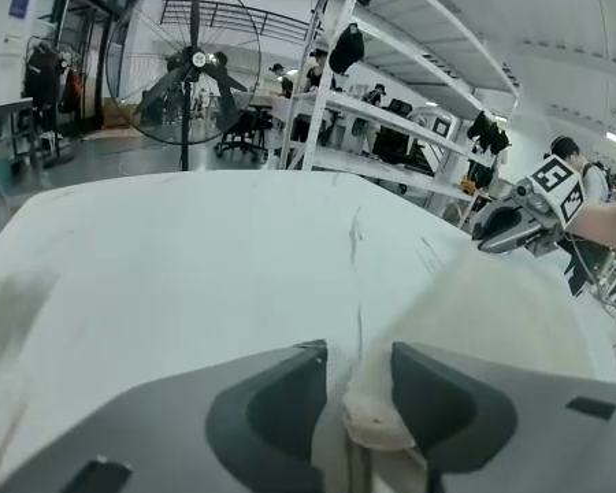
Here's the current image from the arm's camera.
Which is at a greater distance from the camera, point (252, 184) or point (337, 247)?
point (252, 184)
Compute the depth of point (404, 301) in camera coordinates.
14.3 cm
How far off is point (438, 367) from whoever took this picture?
5.9 cm
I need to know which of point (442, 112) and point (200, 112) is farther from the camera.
point (442, 112)
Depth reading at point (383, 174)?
132.1 cm
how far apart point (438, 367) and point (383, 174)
145.4 cm
